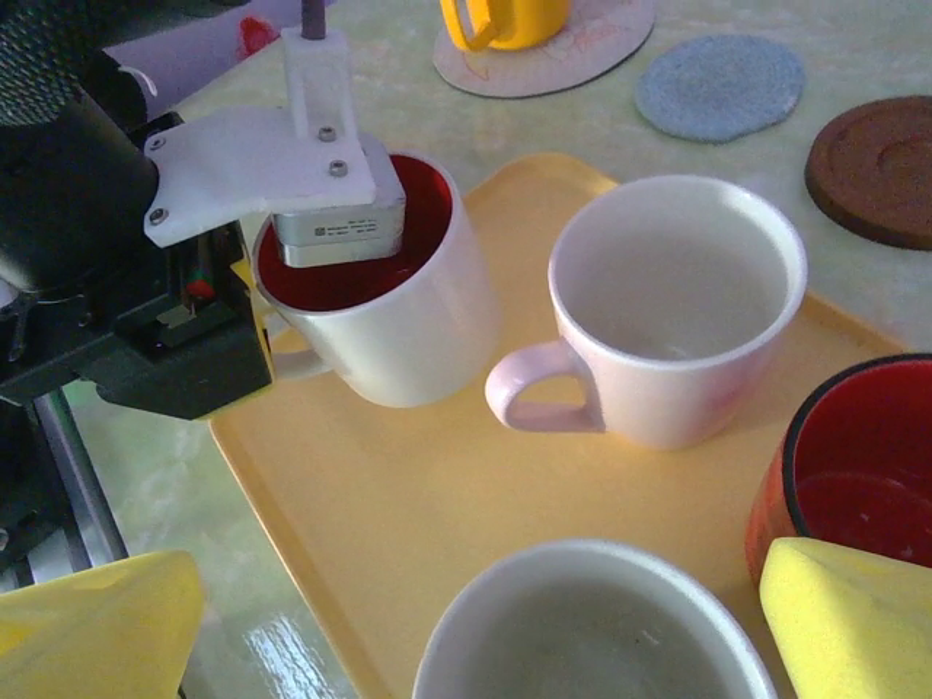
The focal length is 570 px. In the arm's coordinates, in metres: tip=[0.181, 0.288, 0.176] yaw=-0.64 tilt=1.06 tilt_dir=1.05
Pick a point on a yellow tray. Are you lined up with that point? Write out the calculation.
Yellow tray: at (380, 510)
Spot straight below the gripper: (570, 670)
Error right in the image: about -0.082 m
Error up in the image: about 0.072 m
Image right, in the arm's axes = (cos(yaw), sin(yaw)) = (cos(-0.64), sin(-0.64)) = (0.802, -0.597)
Image up, in the arm's axes = (-sin(yaw), cos(yaw)) = (0.597, 0.802)
Move = error right * image right + error up * image up = -0.082 * (0.802, -0.597) + 0.072 * (0.597, 0.802) = (-0.023, 0.107) m
Goal = tip + move = (0.181, 0.288) + (-0.023, 0.107) = (0.158, 0.395) m
Distance to move = sqrt((-0.023)^2 + 0.107^2) = 0.109 m
Lined up (within 0.02 m)? 0.109 >= 0.02, so no
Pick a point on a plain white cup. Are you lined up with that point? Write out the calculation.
Plain white cup: at (597, 628)
Spot straight below the gripper: (570, 670)
Error right in the image: about 0.014 m
Error up in the image: about 0.010 m
Image right, in the arm's axes = (cos(yaw), sin(yaw)) = (cos(-0.64), sin(-0.64)) = (0.802, -0.597)
Image up, in the arm's axes = (-sin(yaw), cos(yaw)) = (0.597, 0.802)
Move = error right * image right + error up * image up = 0.014 * (0.802, -0.597) + 0.010 * (0.597, 0.802) = (0.017, 0.000) m
Goal = tip + move = (0.181, 0.288) + (0.017, 0.000) = (0.198, 0.288) m
Distance to move = sqrt(0.017^2 + 0.000^2) = 0.017 m
Lined up (within 0.02 m)? 0.017 < 0.02, so yes
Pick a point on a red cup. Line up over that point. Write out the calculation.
Red cup: at (852, 466)
Spot straight below the gripper: (570, 670)
Error right in the image: about 0.119 m
Error up in the image: about 0.064 m
Image right, in the arm's axes = (cos(yaw), sin(yaw)) = (cos(-0.64), sin(-0.64)) = (0.802, -0.597)
Image up, in the arm's axes = (-sin(yaw), cos(yaw)) = (0.597, 0.802)
Move = error right * image right + error up * image up = 0.119 * (0.802, -0.597) + 0.064 * (0.597, 0.802) = (0.134, -0.020) m
Goal = tip + move = (0.181, 0.288) + (0.134, -0.020) = (0.315, 0.268) m
Distance to move = sqrt(0.134^2 + (-0.020)^2) = 0.135 m
Lined up before the move (within 0.02 m)? 0.135 >= 0.02, so no
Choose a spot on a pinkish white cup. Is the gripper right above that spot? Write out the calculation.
Pinkish white cup: at (677, 335)
Spot straight below the gripper: (570, 670)
Error right in the image: about 0.068 m
Error up in the image: about 0.135 m
Image right, in the arm's axes = (cos(yaw), sin(yaw)) = (cos(-0.64), sin(-0.64)) = (0.802, -0.597)
Image up, in the arm's axes = (-sin(yaw), cos(yaw)) = (0.597, 0.802)
Move = error right * image right + error up * image up = 0.068 * (0.802, -0.597) + 0.135 * (0.597, 0.802) = (0.135, 0.068) m
Goal = tip + move = (0.181, 0.288) + (0.135, 0.068) = (0.316, 0.356) m
Distance to move = sqrt(0.135^2 + 0.068^2) = 0.151 m
Lined up (within 0.02 m)? 0.151 >= 0.02, so no
